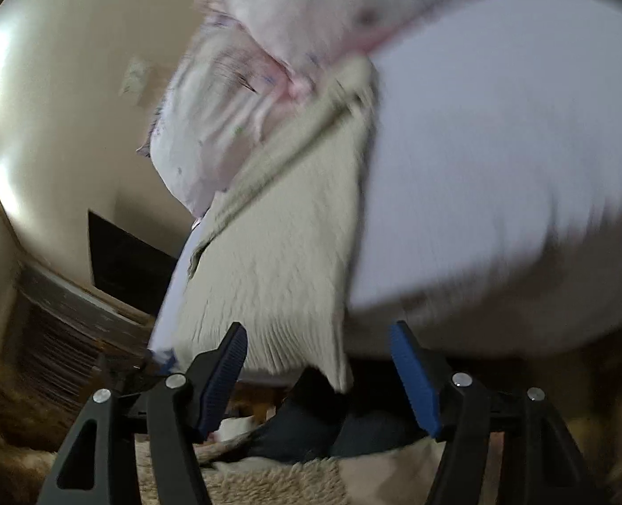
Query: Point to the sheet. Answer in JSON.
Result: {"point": [519, 147]}
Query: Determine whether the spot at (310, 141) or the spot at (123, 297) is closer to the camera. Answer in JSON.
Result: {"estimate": "spot at (310, 141)"}
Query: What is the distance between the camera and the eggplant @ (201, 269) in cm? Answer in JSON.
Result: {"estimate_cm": null}
